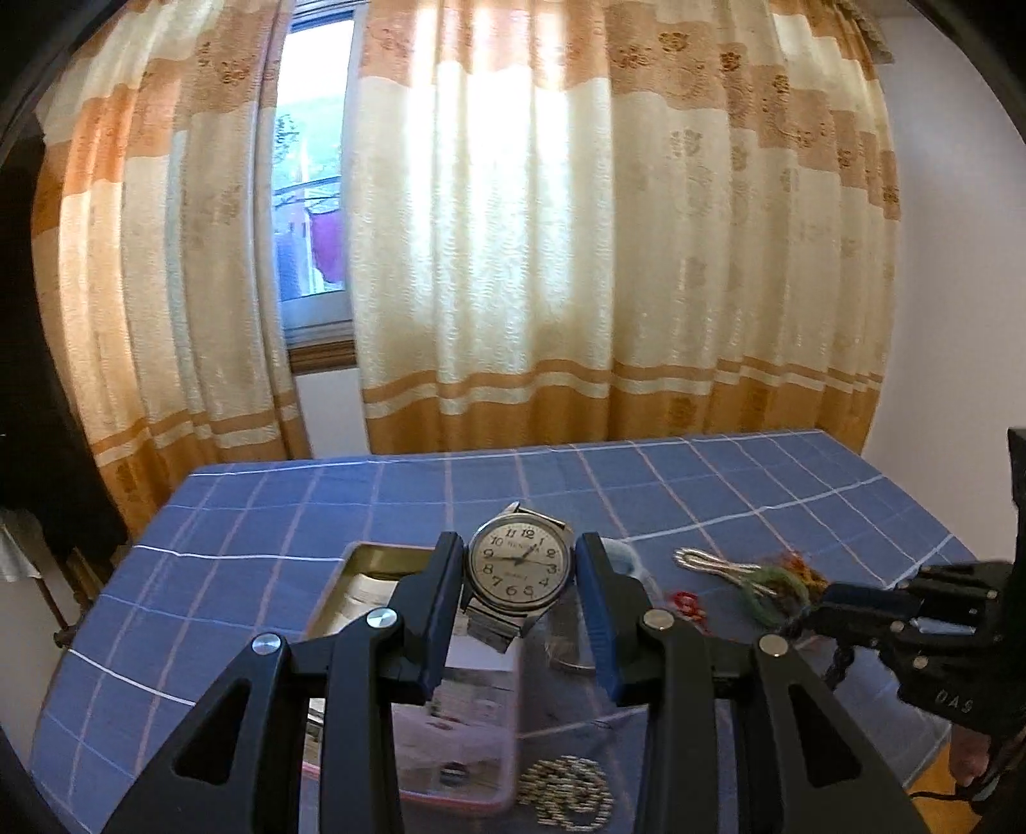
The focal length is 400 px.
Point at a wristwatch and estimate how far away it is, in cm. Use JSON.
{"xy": [518, 568], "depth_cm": 11.6}
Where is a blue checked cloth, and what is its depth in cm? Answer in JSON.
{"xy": [243, 551], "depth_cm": 34.3}
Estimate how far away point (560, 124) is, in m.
0.624
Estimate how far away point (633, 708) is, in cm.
22.0
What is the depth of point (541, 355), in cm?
88.2
